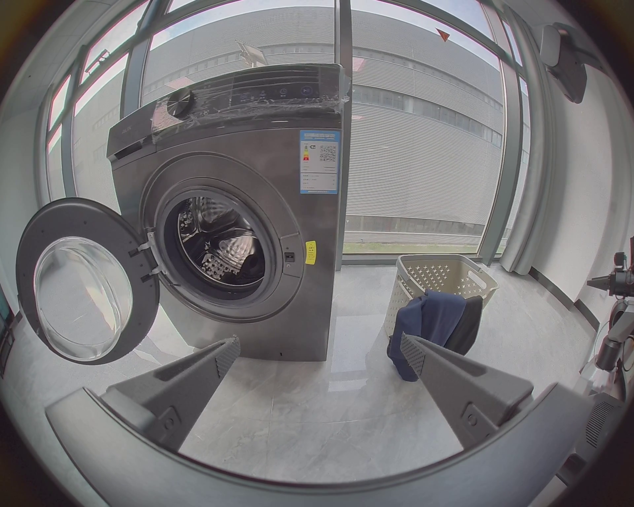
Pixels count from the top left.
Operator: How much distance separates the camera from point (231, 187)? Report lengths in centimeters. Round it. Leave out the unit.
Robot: 30
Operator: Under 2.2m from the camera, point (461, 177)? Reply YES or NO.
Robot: YES
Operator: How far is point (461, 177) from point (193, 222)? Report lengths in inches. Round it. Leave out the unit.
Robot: 68
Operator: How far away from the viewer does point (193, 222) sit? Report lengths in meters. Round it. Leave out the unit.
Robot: 0.59
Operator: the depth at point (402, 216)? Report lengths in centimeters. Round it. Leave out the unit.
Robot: 115
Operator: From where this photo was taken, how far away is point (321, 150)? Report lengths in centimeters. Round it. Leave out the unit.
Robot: 26
